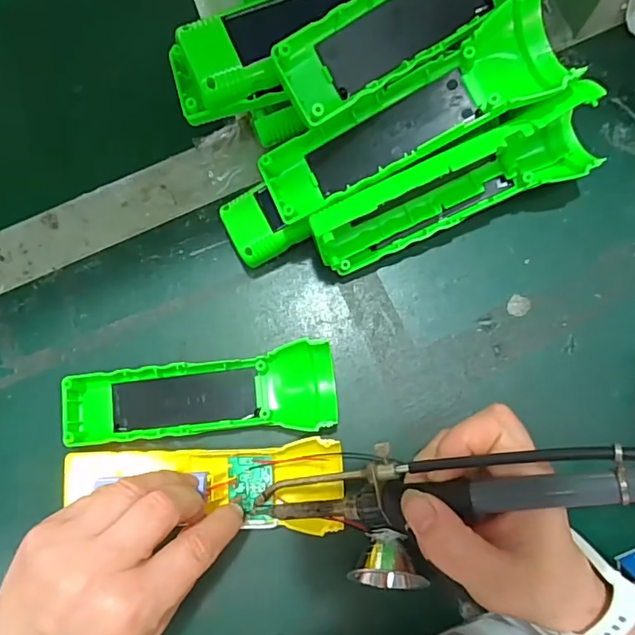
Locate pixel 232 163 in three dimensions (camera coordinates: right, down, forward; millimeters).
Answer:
(-57, -101, 344)

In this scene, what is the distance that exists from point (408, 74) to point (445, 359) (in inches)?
6.40

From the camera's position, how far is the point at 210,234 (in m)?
0.336

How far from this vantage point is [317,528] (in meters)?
0.279

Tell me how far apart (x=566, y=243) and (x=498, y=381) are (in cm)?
9.7

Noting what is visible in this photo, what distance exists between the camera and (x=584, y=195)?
0.336 metres

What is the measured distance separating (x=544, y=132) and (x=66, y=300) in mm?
315

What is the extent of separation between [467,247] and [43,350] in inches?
11.01

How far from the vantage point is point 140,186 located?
0.342m

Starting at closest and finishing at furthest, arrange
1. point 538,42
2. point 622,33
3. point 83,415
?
point 538,42
point 83,415
point 622,33

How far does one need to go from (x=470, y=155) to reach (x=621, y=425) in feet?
0.605

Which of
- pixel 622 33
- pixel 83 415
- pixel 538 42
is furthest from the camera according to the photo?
pixel 622 33

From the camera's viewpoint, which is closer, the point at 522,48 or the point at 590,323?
the point at 522,48

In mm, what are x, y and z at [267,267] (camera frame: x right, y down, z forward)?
(-32, -32, 332)

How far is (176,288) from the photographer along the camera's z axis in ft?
1.083

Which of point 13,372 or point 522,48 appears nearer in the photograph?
point 522,48

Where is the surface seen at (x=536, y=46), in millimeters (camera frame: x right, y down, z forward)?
(115, -142, 282)

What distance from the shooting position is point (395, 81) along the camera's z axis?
0.277 meters

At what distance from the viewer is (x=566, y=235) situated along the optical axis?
330 mm

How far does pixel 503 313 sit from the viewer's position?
0.324 m

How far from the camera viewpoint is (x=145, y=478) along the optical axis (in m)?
0.245

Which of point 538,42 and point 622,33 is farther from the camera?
point 622,33

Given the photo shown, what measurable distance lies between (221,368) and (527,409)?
188mm
